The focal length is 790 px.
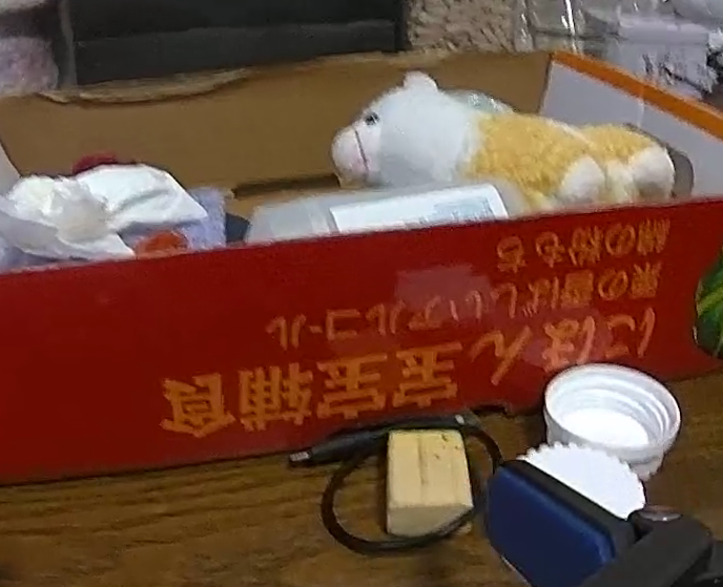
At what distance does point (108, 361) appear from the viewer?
19.7 cm

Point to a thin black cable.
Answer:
(352, 497)

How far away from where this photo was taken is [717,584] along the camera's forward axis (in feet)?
0.291

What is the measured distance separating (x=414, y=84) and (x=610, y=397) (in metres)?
0.176

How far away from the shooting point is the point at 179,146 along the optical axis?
1.329 ft

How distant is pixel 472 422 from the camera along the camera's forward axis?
0.238 meters

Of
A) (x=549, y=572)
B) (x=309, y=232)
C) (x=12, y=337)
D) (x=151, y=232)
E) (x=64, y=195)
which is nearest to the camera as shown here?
(x=549, y=572)

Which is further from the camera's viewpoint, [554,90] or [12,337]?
[554,90]

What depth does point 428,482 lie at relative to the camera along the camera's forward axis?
20.3cm

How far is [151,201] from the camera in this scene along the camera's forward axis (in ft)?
0.952

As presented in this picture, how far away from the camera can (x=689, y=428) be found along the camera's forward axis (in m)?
0.241

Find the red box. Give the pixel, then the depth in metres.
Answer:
(247, 349), 0.206 metres

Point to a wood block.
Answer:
(422, 480)

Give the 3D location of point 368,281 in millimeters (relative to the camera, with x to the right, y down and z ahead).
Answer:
(2, -3, 206)

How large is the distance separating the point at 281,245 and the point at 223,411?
53 mm

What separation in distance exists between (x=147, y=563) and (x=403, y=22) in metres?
0.526

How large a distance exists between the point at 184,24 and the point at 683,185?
0.407 m

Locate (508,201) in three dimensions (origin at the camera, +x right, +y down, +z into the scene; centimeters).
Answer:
(4.6, -2.8, 24.2)

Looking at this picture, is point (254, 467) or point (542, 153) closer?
point (254, 467)

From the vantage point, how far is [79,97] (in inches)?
14.85
